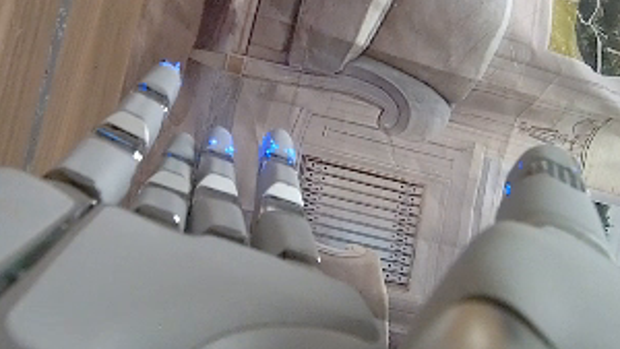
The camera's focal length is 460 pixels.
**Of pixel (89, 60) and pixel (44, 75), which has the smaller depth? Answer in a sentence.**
From the camera's viewpoint, the closer of pixel (89, 60) and pixel (44, 75) is pixel (44, 75).

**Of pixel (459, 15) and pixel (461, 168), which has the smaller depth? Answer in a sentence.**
From the camera's viewpoint, the closer of pixel (459, 15) and pixel (461, 168) is pixel (459, 15).

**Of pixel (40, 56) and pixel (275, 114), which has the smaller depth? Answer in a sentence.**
From the camera's viewpoint, the closer of pixel (40, 56) and pixel (275, 114) is pixel (40, 56).

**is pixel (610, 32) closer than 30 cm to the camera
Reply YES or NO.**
NO

